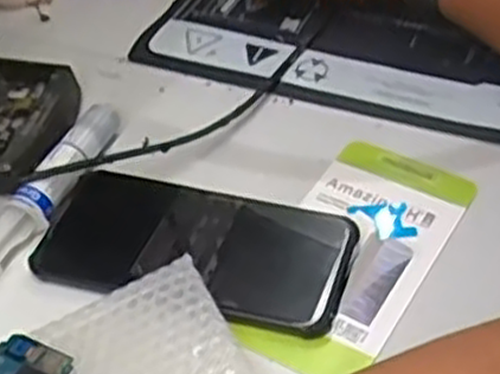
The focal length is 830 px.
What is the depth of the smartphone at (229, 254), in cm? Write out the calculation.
Edges: (54, 220), (345, 280)
Real size across the view: about 16.3 cm
Size in the image = sqrt((345 - 54)^2 + (280 - 220)^2) = 297 px
Distance from the camera = focal length * real size / size in the image = 830 * 16.3 / 297 = 45.6 cm
